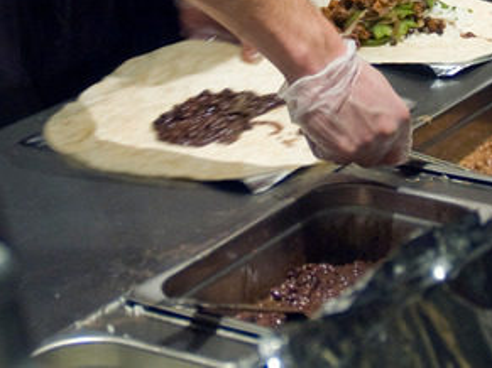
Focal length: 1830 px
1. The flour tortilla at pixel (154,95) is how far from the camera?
Approximately 2.04 m.
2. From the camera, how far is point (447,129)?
Approximately 1.92 m.
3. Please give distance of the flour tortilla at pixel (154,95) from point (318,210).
Approximately 0.38 m.
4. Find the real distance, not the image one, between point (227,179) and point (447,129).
Approximately 0.28 m.
